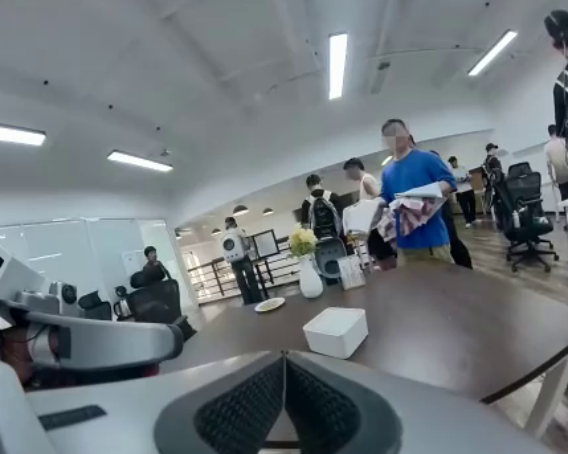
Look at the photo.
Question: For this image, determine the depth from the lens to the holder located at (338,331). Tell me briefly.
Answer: The camera is 41 cm from the holder located at (338,331).

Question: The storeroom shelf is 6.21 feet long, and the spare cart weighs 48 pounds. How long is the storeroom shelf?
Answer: 6.21 feet

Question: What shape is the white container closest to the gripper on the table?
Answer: Roughly a rectangular box

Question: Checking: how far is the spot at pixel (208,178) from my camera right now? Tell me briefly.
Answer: About 429 cm.

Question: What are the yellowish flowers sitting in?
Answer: A white vase

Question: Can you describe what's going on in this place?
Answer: Several people are standing and walking around a bright indoor space with white walls and ceiling lights. In front is a dark table with a few items on it, seen from just behind a gripper's two dark, textured fingers. Black office chairs stand on both sides of the room.

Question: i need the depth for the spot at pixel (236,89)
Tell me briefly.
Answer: It's about 308 cm away.

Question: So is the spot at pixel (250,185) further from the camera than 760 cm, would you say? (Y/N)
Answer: N

